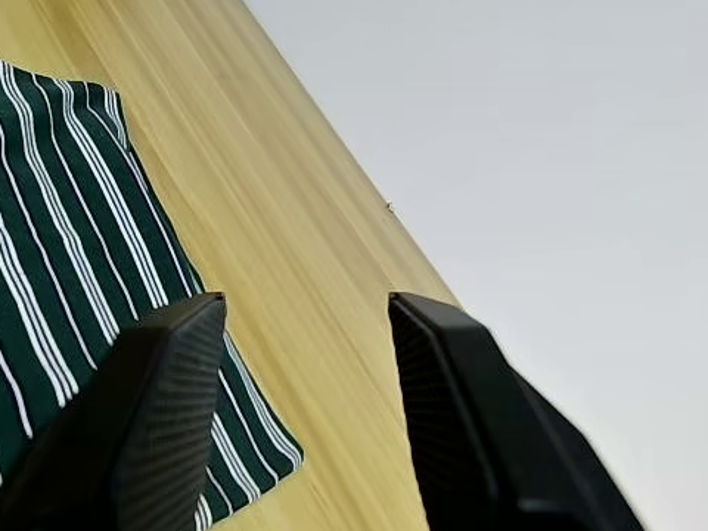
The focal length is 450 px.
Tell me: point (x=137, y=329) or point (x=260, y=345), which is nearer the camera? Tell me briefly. The nearer one is point (x=137, y=329).
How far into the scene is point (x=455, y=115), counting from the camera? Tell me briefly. Depth: 27.7 in.
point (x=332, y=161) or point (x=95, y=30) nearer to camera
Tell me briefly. Pretty sure it's point (x=95, y=30).
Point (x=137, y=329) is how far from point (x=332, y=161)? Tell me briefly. They're about 24.1 in apart.
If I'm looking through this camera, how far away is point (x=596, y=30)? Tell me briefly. It's about 24.2 in away.
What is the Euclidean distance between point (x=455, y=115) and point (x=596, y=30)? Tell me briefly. About 7.8 in apart.
